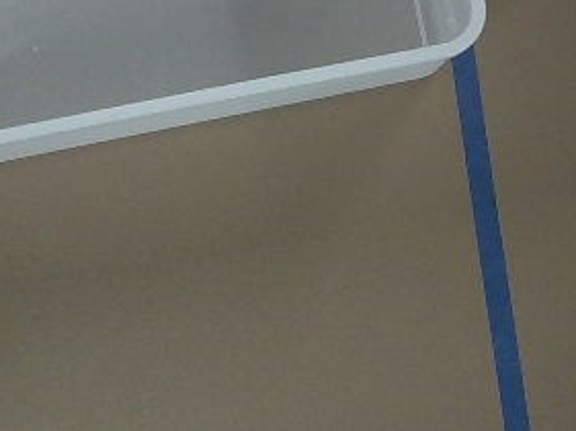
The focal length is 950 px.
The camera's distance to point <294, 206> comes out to 39.0 cm.
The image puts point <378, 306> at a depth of 38.6 cm.
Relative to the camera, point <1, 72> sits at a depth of 40.5 cm.
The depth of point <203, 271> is 39.5 cm.
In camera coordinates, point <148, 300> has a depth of 39.8 cm.
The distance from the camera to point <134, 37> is 39.8 cm.
